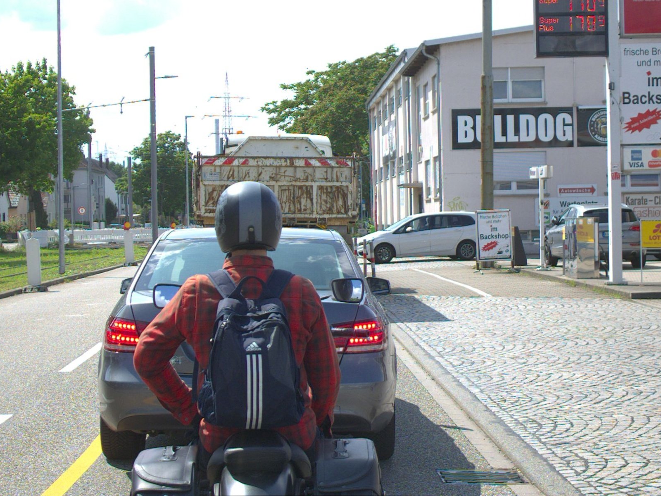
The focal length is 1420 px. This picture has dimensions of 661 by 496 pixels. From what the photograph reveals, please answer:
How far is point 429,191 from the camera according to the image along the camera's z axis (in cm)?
5961

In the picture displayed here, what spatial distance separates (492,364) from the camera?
14.5 m

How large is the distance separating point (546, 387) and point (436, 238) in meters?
34.0

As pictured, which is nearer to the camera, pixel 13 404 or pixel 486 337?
pixel 13 404

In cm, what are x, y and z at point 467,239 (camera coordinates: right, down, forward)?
(450, -29, 4652)

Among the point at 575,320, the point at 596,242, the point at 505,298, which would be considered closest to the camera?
the point at 575,320

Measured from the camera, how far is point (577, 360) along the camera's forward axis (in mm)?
14487

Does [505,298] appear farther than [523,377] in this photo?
Yes

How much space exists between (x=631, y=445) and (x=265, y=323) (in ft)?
16.6

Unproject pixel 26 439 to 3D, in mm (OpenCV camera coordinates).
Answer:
(-2122, 1324, 9850)

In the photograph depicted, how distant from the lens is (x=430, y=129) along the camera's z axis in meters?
59.3

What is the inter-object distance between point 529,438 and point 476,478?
1.24m

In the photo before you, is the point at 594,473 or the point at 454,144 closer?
the point at 594,473

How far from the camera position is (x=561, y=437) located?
31.8 feet

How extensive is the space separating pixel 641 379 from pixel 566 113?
37946mm

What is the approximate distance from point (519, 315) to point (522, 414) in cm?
993

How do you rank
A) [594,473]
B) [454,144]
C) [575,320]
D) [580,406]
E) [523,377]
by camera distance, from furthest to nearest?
1. [454,144]
2. [575,320]
3. [523,377]
4. [580,406]
5. [594,473]

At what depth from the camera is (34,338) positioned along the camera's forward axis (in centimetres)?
1809

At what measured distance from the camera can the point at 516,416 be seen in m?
10.7

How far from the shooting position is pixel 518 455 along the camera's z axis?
922 centimetres

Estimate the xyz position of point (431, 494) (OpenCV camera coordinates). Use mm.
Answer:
(572, 1385, 8008)

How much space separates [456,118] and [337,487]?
45.4 m

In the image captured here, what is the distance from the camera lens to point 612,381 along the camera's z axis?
12.6 metres
